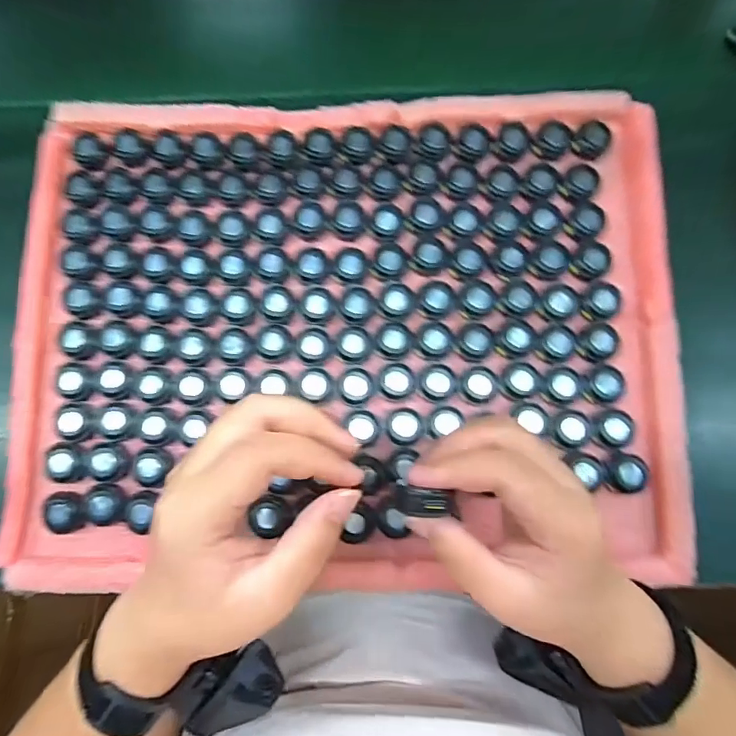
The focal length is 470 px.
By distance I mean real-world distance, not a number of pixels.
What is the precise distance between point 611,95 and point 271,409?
376 mm

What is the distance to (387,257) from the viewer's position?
0.369 metres

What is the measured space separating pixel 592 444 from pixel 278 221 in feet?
0.948

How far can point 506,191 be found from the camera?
0.375 m

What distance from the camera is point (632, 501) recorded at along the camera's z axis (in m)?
0.340

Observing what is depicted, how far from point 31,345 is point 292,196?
9.20 inches

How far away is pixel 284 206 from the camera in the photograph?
380 millimetres

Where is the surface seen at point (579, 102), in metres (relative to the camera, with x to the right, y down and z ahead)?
(0.170, -0.213, 0.387)

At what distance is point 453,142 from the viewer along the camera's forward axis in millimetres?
383

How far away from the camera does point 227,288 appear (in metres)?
0.371

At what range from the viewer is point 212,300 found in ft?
1.196

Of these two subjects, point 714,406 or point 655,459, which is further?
point 714,406

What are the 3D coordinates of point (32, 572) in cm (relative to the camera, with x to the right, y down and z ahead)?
(-24.5, 15.0, 34.2)

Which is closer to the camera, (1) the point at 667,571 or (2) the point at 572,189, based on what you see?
(1) the point at 667,571

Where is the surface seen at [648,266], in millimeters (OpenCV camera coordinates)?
(212, -77, 362)

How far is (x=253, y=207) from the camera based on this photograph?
0.383 meters

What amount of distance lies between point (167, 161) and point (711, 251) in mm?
477

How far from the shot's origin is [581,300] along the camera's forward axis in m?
0.357

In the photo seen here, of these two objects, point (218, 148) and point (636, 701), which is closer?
point (636, 701)

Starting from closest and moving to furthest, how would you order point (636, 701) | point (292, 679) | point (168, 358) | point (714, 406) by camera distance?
point (636, 701) → point (292, 679) → point (168, 358) → point (714, 406)

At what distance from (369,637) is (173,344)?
261 millimetres

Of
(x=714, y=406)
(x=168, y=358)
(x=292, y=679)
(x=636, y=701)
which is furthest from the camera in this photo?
(x=714, y=406)

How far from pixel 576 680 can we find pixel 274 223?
358 mm
